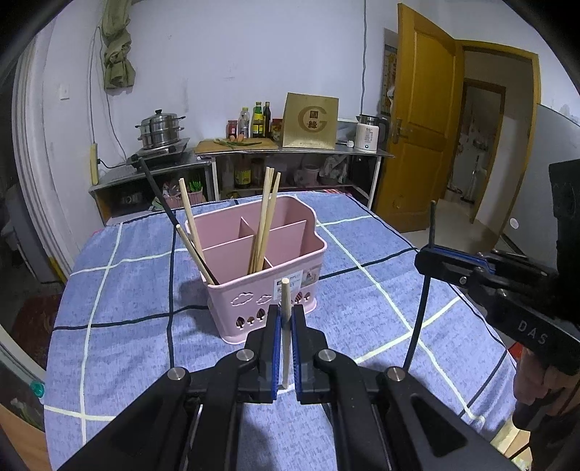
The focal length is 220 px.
Comparing the blue checked cloth at [362, 290] and the yellow door at [423, 138], the smaller distance from the camera belongs to the blue checked cloth.
The photo places the gold box at [309, 121] at a depth of 102.0 cm.
Pixel [400, 185] is at a depth of 148.3 cm.
Comparing the steamer pot at [159, 129] with the kettle at [367, 136], the nearer to the camera is the steamer pot.
Along the camera's viewing axis, pixel [182, 76] is 98.5 cm out.
For pixel [451, 330] versus pixel [293, 141], the deeper object is pixel [293, 141].
Between pixel [163, 309] and pixel [351, 241], the more distant from the lens is pixel [351, 241].
